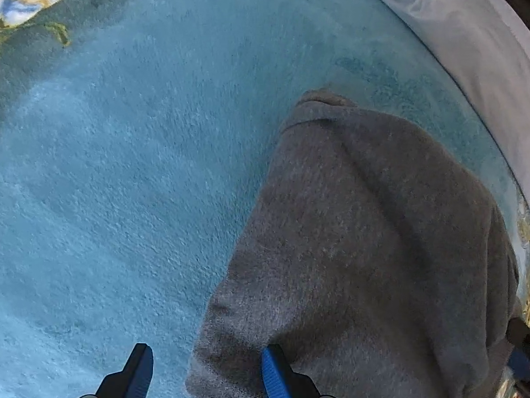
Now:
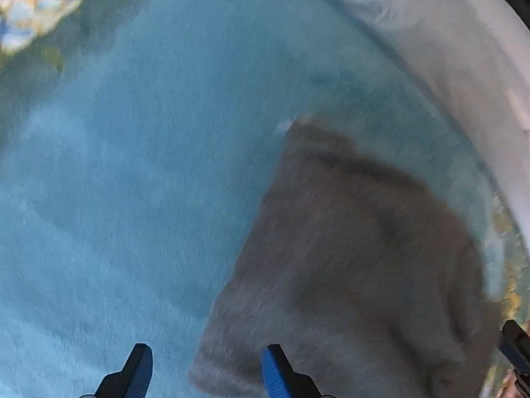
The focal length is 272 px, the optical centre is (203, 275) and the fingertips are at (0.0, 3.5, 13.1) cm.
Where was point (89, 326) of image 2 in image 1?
[86, 325]
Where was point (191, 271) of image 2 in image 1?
[200, 267]
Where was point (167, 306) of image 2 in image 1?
[173, 308]
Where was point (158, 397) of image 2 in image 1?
out of view
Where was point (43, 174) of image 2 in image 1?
[40, 156]
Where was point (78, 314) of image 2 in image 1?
[74, 311]
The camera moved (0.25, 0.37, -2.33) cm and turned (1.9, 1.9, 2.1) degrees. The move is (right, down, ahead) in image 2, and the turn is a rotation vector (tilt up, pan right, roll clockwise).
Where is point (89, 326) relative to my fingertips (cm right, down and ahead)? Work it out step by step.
Match in image 1: (86, 325)
Lens distortion: small
With the camera's turn undone = (86, 325) rotated by (-1.9, -1.9, -2.1) degrees = (76, 340)
Disparity in y = 340 − 326 = 14 px
Pixels from centre = 340 − 275 = 65 px
Depth = (focal length × move down − pixels from centre × move ahead) ÷ disparity = (272 × 0.37 − 65 × (-2.33)) ÷ 14 = (100.64 − (-151.45)) ÷ 14 = 252.09 ÷ 14 = 18.0 cm
Right of the camera ≈ -8.2 cm
Down from the camera ≈ 3.7 cm
From the fingertips = (right, down, depth) − fingertips = (-8.2, 3.7, 18.0) − (0.0, 3.5, 13.1) = (-8.2, 0.2, 4.9) cm
Between the fingers? no
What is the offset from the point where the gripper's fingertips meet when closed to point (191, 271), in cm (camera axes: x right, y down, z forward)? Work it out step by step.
Match in image 1: (200, 267)
Lens distortion: small
With the camera's turn undone = (200, 267) rotated by (-1.9, -1.9, -2.1) degrees = (191, 276)
Disparity in y = 276 − 271 = 5 px, too small to triangulate
Depth ≈ 18.0 cm
Right of the camera = (x − centre x) × depth ÷ focal length = (191 − 203) × 18.0 ÷ 272 = -0.8 cm
Down from the camera = (y − centre y) × depth ÷ focal length = (271 − 275) × 18.0 ÷ 272 = -0.3 cm
From the fingertips = (right, down, depth) − fingertips = (-0.8, -0.3, 18.0) − (0.0, 3.5, 13.1) = (-0.8, -3.8, 4.9) cm
Between the fingers? no
